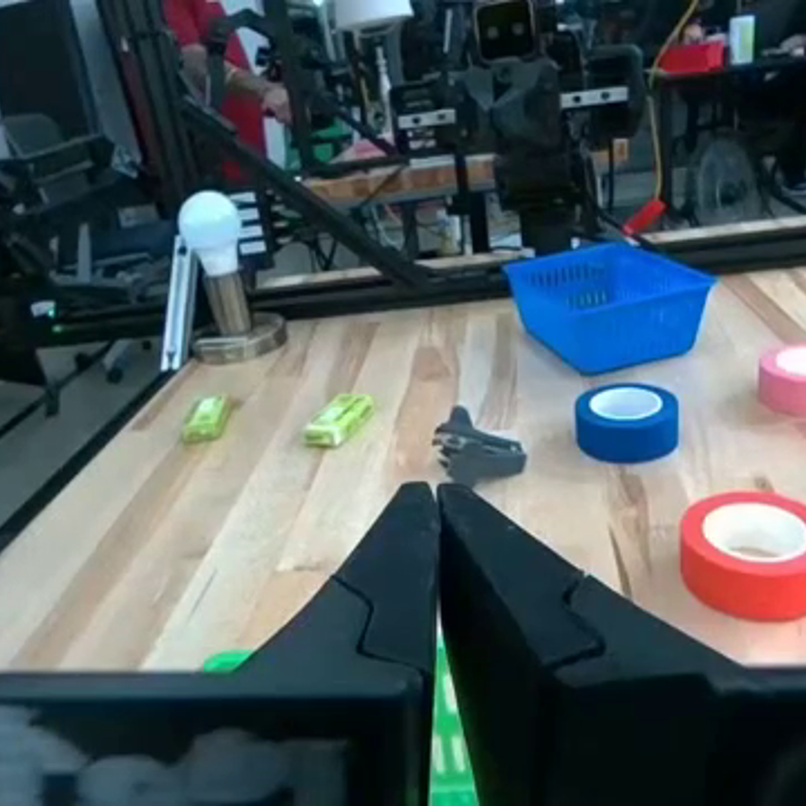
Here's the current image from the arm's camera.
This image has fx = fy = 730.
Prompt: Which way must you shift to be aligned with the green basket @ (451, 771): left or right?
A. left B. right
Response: B

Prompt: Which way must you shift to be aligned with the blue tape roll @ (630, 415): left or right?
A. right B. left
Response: A

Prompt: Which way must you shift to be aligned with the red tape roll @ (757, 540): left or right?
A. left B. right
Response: B

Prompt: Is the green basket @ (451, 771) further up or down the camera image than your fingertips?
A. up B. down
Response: B

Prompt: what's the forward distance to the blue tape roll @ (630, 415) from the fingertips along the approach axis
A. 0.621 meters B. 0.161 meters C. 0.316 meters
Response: C

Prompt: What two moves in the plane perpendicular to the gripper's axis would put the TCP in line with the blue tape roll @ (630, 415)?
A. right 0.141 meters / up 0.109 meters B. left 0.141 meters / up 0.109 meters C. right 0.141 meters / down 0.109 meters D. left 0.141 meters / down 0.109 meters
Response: C

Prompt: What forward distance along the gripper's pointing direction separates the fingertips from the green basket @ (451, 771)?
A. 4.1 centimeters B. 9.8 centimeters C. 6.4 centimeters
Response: B

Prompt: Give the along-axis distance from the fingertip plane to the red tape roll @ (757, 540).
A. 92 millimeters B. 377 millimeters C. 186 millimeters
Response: C

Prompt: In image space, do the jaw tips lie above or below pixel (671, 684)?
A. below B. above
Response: B

